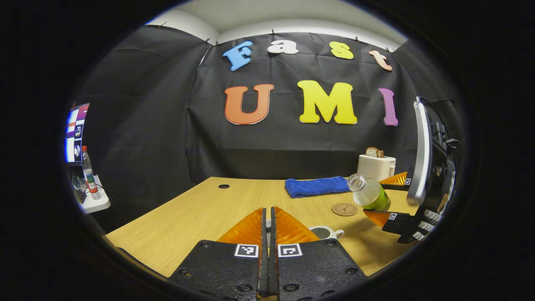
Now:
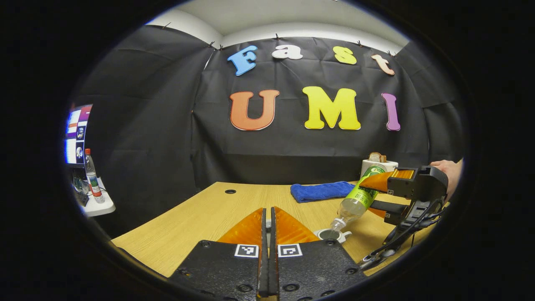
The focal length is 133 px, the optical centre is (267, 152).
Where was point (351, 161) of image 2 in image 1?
[347, 156]
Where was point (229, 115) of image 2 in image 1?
[224, 109]
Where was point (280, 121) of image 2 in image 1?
[275, 115]
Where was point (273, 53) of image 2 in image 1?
[268, 48]
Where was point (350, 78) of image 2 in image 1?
[347, 73]
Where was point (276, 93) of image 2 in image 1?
[271, 87]
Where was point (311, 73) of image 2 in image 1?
[307, 67]
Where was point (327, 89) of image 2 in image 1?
[323, 83]
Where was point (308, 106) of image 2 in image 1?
[303, 100]
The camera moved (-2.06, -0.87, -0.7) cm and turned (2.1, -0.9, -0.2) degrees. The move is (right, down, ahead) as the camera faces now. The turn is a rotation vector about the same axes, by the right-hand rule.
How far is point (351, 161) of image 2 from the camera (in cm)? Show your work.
In image 1: (347, 156)
Lens distortion: too large to triangulate
Depth by eye ≈ 64.8 cm
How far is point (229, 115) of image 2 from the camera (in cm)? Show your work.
In image 1: (224, 109)
Lens distortion: too large to triangulate
Depth by eye ≈ 78.8 cm
